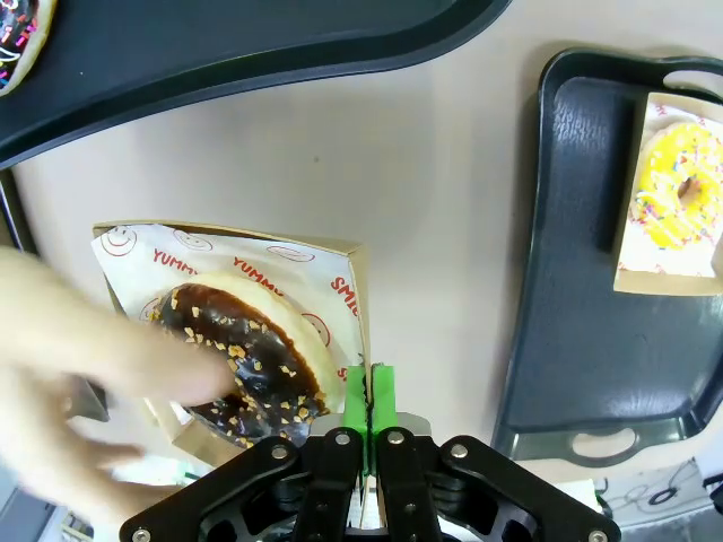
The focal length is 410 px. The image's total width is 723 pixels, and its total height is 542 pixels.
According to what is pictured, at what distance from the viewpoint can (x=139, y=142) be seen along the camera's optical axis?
0.939 feet

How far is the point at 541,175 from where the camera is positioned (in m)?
0.26

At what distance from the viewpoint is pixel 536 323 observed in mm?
324

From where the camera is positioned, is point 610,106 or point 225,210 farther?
point 225,210

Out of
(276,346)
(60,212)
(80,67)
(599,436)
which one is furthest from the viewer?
(599,436)

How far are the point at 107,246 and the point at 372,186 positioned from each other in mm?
187

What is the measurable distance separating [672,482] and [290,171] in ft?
9.73

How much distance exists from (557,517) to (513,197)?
0.808 ft

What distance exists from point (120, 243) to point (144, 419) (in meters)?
0.45

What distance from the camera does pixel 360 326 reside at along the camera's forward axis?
13.2 cm

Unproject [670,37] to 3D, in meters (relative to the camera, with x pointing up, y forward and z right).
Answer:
(0.174, 0.194, 0.220)

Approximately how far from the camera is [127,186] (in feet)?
1.01

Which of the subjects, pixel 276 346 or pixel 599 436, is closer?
pixel 276 346

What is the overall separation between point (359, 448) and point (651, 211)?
0.804ft

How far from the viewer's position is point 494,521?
83 millimetres

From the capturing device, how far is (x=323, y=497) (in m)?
0.08

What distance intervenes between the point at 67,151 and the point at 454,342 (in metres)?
0.40

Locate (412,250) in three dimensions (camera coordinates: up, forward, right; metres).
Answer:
(0.023, 0.310, 0.038)

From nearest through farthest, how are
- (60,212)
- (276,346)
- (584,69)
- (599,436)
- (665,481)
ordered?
(276,346), (584,69), (60,212), (599,436), (665,481)

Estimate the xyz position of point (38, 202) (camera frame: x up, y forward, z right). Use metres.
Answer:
(0.082, 0.327, -0.338)

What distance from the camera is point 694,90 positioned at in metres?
0.20

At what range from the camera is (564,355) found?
0.34 metres

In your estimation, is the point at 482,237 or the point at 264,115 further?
the point at 482,237
